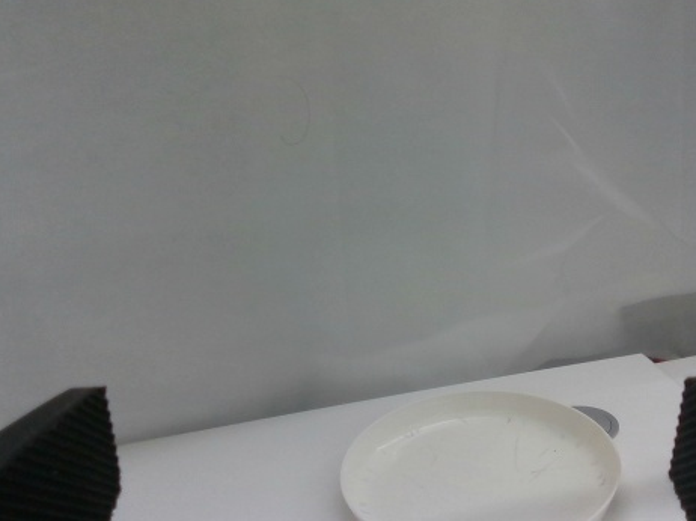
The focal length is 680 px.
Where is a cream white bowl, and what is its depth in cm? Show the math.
Position in the image: (482, 460)
Edges: (345, 456), (618, 456)
Apparent size = 618 - 345 = 273 px
True size ≈ 18.9 cm
Depth = focal length · true size / apparent size = 680 · 18.9 / 273 = 47.1 cm
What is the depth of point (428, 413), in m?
0.551
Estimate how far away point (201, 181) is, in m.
0.563
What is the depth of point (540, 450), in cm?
49.5
